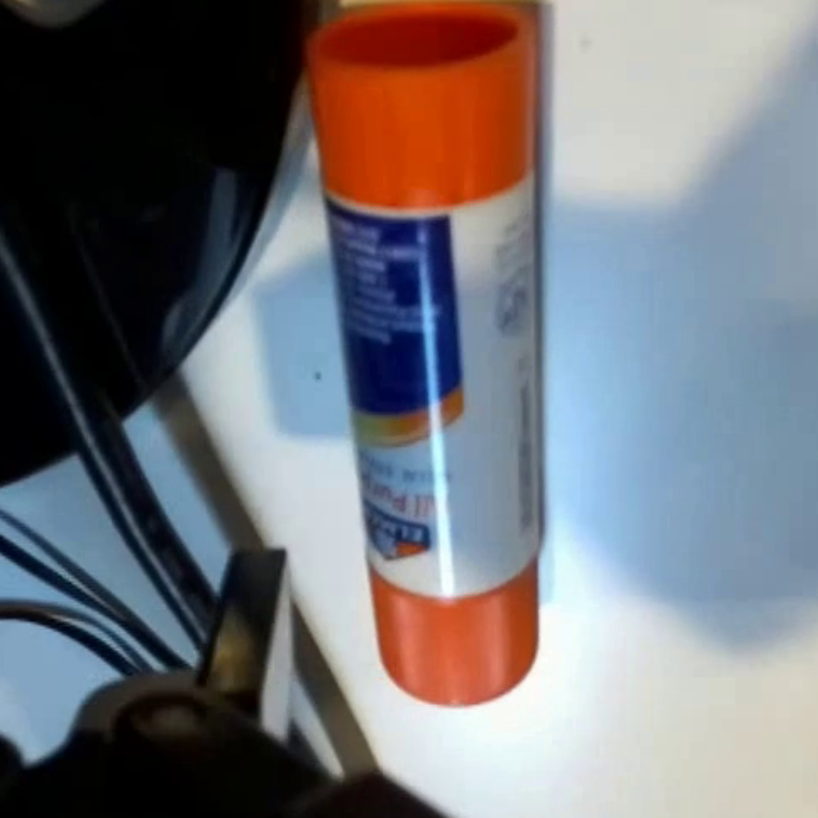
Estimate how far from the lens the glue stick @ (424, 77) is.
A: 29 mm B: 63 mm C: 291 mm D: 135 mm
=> D
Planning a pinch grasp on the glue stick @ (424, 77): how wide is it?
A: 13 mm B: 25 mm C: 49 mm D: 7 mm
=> B
